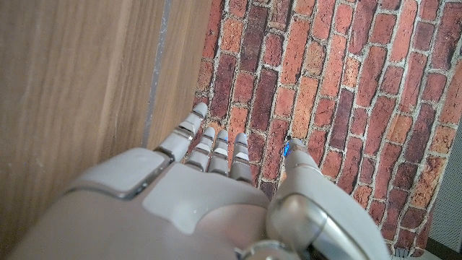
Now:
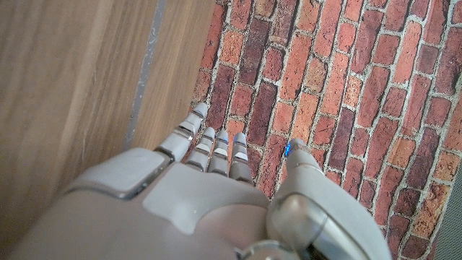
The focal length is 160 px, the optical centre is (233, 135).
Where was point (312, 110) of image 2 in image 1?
[312, 93]
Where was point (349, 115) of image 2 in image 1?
[348, 96]
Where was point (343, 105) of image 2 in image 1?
[342, 86]
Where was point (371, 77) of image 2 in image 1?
[369, 57]
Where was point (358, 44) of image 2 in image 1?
[355, 25]
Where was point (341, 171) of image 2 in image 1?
[342, 150]
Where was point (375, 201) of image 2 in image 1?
[374, 176]
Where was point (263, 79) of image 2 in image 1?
[263, 65]
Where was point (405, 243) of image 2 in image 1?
[404, 214]
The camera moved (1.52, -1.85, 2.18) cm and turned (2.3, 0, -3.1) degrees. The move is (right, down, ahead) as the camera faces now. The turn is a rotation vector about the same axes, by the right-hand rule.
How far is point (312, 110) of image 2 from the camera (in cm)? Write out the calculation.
In image 1: (312, 93)
Lens distortion: small
Without the rotation = (312, 93) rotated by (-2.3, 0, 3.1) degrees = (313, 104)
Parallax in y = 104 - 110 = -6 px, too small to triangulate
Estimated depth ≈ 50.4 cm
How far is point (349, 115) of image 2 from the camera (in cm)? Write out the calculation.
In image 1: (348, 96)
Lens distortion: small
Without the rotation = (348, 96) rotated by (-2.3, 0, 3.1) degrees = (349, 109)
Parallax in y = 109 - 115 = -6 px, too small to triangulate
Estimated depth ≈ 51.3 cm
